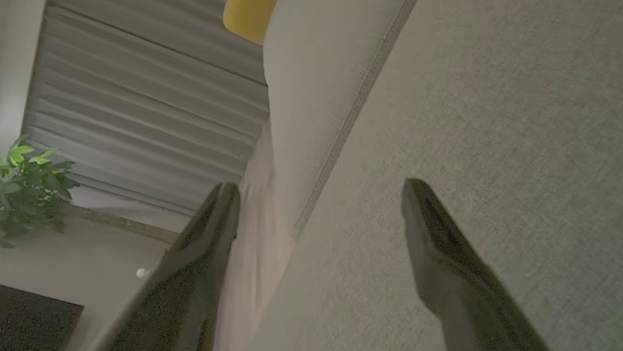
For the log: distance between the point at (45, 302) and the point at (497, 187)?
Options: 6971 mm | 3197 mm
3197 mm
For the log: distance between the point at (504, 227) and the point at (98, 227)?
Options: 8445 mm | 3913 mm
3913 mm
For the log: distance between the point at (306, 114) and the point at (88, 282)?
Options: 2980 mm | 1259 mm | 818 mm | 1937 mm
2980 mm
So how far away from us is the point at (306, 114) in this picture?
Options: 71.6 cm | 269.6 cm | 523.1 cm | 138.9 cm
71.6 cm
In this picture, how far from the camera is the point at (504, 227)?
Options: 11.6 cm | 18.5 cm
18.5 cm
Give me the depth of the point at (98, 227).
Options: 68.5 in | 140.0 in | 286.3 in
140.0 in
